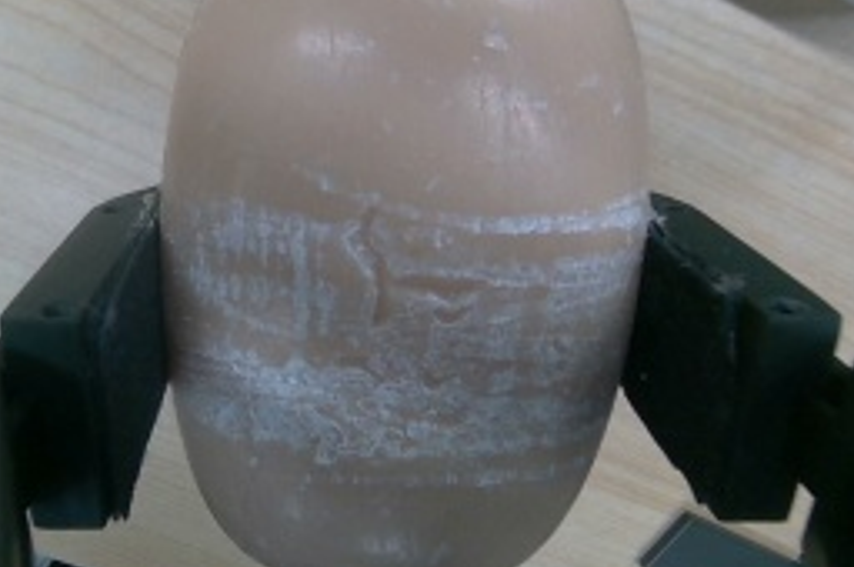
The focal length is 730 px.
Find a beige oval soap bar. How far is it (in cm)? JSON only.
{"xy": [401, 218], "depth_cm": 6.9}
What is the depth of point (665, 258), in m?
0.08
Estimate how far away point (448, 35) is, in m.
0.07
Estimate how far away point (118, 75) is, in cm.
14.5
